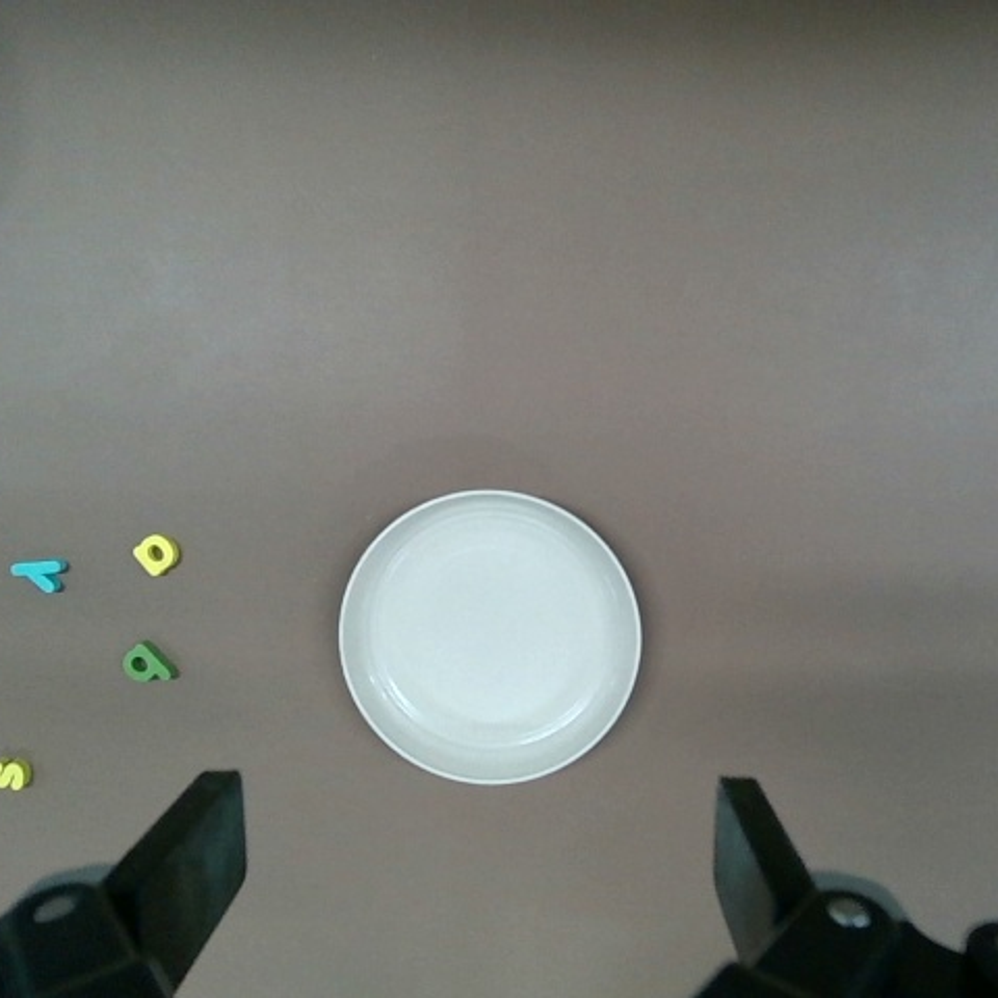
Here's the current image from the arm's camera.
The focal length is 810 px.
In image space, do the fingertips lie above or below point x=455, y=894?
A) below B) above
B)
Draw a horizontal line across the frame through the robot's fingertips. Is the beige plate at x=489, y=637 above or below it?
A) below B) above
B)
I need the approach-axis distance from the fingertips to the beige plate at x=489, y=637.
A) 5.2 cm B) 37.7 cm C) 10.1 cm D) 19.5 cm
B)
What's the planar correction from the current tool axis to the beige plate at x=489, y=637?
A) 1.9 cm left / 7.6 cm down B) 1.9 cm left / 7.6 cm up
A)
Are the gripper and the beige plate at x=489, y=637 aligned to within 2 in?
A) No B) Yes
A)
